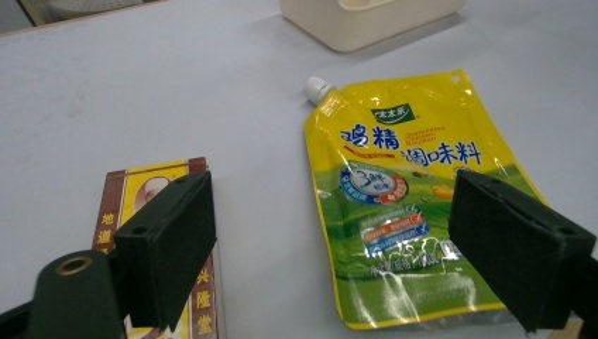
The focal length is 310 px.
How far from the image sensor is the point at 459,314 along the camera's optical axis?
0.131 metres

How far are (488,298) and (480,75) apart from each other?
0.245 metres

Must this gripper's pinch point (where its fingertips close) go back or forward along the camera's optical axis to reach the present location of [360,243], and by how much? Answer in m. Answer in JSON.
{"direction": "forward", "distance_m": 0.043}

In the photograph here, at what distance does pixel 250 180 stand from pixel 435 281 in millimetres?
128

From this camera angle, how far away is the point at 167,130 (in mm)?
242

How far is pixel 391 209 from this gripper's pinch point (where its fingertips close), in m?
0.067

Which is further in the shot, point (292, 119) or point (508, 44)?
point (508, 44)

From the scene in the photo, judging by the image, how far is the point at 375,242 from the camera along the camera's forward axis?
6.09 inches

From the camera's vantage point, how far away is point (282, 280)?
0.167 meters

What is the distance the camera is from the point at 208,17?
37.3 centimetres

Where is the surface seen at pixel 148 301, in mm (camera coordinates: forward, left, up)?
(65, 32, -28)

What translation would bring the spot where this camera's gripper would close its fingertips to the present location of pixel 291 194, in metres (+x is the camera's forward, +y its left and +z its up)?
(0.091, 0.015, -0.009)

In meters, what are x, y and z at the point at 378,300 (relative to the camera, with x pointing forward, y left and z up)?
(0.138, -0.036, -0.059)

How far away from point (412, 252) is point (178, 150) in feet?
0.572

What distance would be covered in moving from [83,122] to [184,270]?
23.4 cm

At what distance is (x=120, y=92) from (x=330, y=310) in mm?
255

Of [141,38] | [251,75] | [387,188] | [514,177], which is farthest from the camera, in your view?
[141,38]

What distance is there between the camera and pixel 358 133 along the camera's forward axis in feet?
0.749

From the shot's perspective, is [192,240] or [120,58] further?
[120,58]

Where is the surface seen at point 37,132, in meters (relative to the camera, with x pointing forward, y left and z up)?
(0.239, 0.206, 0.030)

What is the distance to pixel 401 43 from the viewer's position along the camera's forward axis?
1.115ft

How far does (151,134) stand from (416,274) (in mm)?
210

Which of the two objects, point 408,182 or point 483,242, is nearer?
point 483,242

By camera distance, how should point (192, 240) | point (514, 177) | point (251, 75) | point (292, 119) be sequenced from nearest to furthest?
point (192, 240)
point (514, 177)
point (292, 119)
point (251, 75)

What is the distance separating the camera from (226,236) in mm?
183

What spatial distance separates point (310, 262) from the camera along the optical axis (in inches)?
6.86

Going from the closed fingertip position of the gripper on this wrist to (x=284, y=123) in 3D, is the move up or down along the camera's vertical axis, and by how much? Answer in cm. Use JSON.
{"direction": "up", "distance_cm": 4.5}
